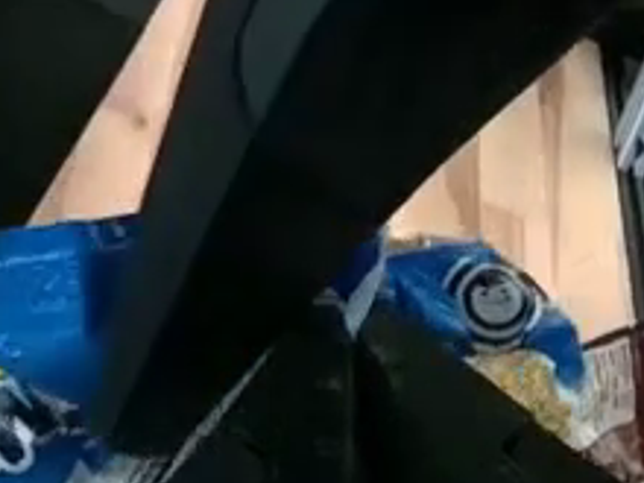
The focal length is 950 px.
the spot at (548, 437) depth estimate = 3 inches
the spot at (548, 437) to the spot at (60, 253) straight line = 2 inches
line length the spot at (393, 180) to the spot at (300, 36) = 1 inch
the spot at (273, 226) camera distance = 4 inches
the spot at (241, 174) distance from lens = 3 inches
